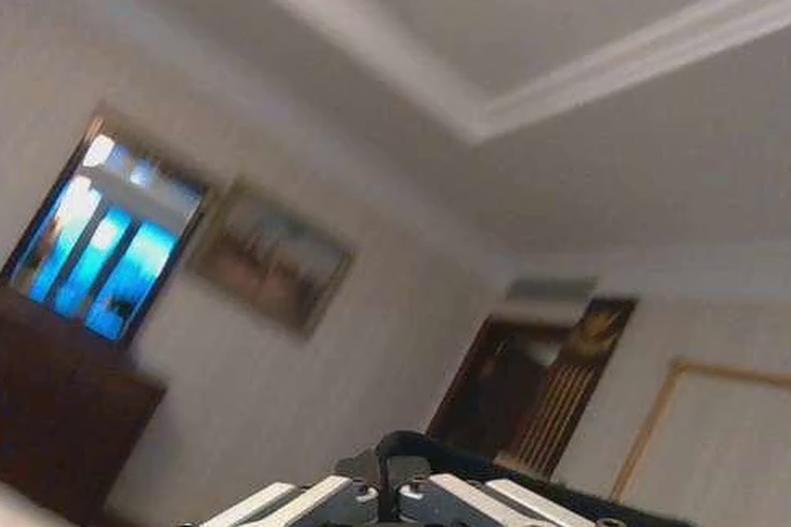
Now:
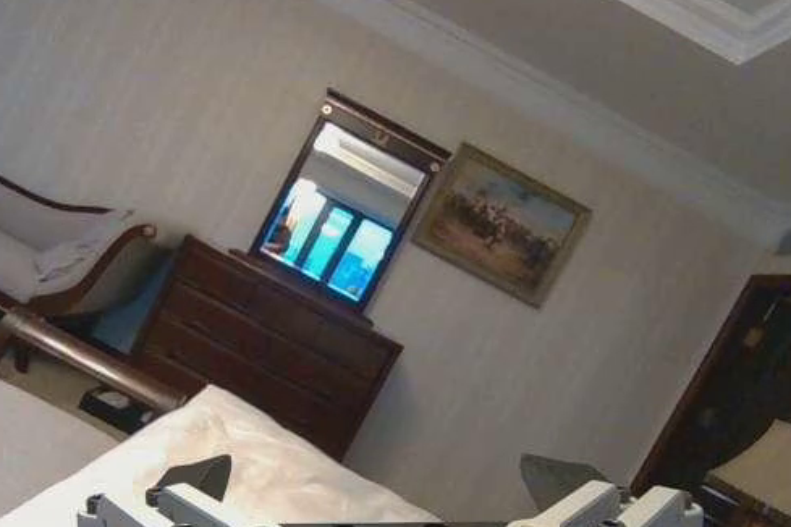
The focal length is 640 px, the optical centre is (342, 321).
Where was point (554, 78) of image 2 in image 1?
[325, 124]
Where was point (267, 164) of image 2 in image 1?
[22, 180]
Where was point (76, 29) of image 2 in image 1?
out of view
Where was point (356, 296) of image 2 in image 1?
[121, 328]
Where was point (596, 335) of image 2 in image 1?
[357, 368]
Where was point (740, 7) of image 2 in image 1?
[477, 93]
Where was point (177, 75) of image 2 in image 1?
out of view
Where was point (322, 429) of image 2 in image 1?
[78, 474]
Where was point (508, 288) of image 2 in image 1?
[278, 323]
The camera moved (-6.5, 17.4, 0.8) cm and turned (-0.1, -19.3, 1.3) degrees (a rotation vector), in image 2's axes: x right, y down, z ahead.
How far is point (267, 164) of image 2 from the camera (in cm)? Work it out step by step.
Same point in image 1: (22, 180)
Lens distortion: small
Without the rotation = (22, 180) rotated by (0.1, 19.3, -1.3) degrees = (258, 197)
Parallax in y = 197 - 164 = 33 px
Pixels from centre = 197 - 321 = -124 px
Depth = (focal length * move down - pixels from centre * move ahead) / parallax = (640 * 17.4 - (-124) * 0.8) / 33 = (11136 - (-99.2)) / 33 = 11235.2 / 33 = 340.5 cm
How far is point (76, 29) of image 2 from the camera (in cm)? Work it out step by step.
Same point in image 1: out of view, so can't triangulate
Depth ~ 332.4 cm
